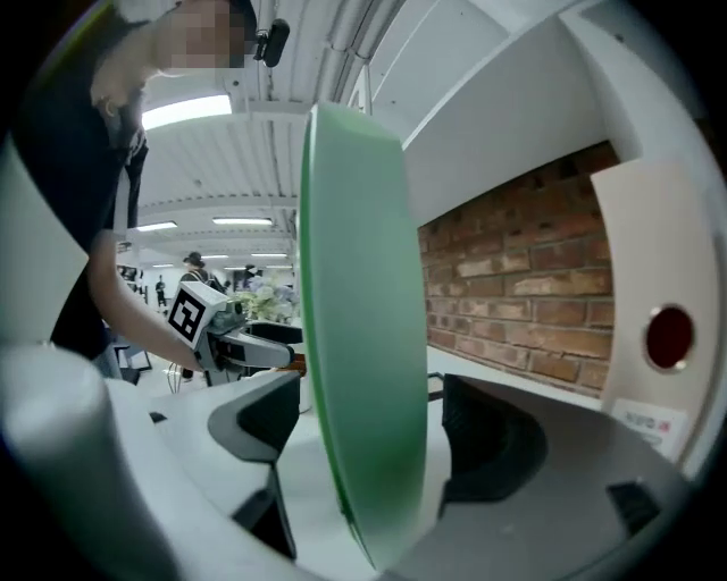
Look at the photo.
Q: ok so the spot at pixel column 441, row 372 and the spot at pixel column 280, row 429, which one is further away from the camera in this shot
A: The spot at pixel column 441, row 372.
Q: ok so the spot at pixel column 278, row 436 and the spot at pixel column 450, row 245, which one is further away from the camera in this shot
A: The spot at pixel column 450, row 245.
Q: ok so the spot at pixel column 395, row 291 and the spot at pixel column 451, row 185, which one is further away from the camera in this shot
A: The spot at pixel column 451, row 185.
